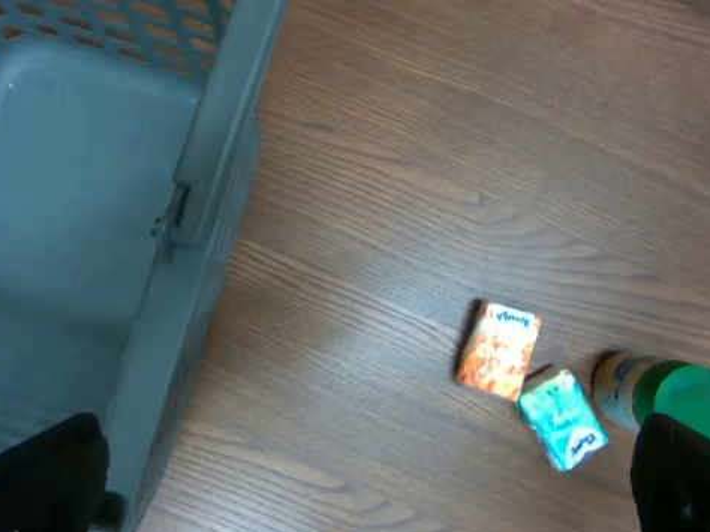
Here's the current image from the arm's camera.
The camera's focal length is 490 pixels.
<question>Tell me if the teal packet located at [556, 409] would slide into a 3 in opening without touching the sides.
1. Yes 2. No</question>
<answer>1</answer>
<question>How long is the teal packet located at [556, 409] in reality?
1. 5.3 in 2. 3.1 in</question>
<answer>2</answer>
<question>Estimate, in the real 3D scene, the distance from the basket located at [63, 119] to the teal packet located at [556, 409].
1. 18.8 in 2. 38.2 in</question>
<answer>1</answer>
